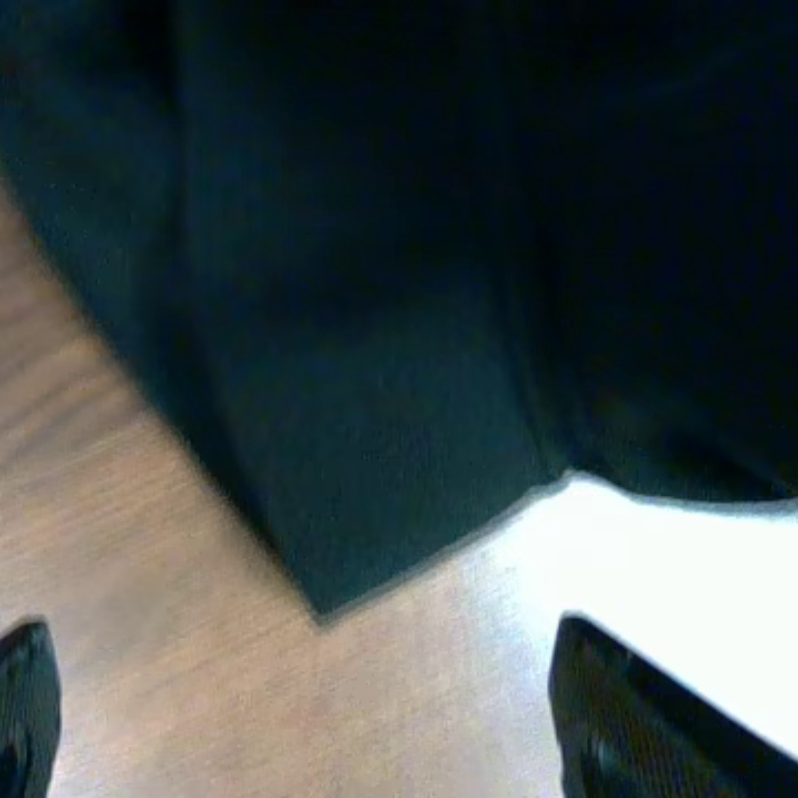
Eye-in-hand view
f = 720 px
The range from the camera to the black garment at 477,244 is 16.8 centimetres.
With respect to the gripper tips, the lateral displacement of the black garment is 4.0 centimetres to the right.
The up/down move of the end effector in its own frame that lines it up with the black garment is 3.1 centimetres up.
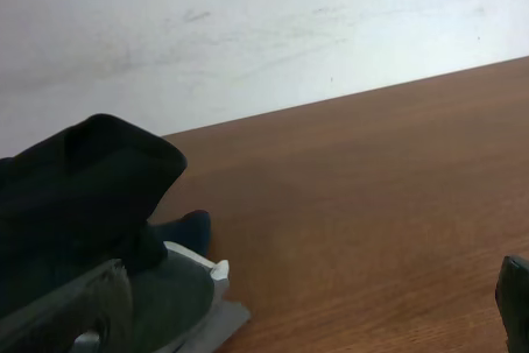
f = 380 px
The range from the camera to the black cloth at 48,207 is 19.5 centimetres.
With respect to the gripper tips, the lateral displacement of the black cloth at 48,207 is 14.0 centimetres to the left.
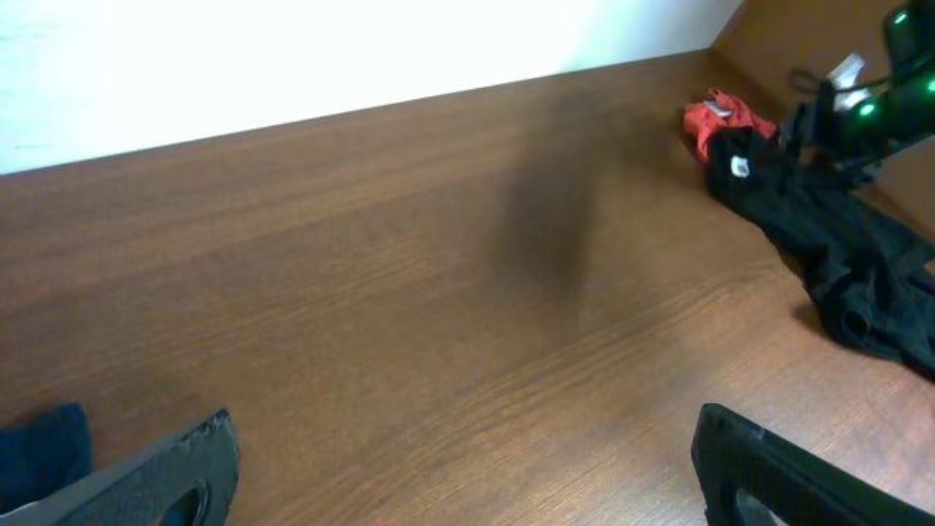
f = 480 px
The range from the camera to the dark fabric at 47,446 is 31.6 centimetres.
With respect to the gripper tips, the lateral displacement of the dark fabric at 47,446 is 28.3 centimetres to the left.
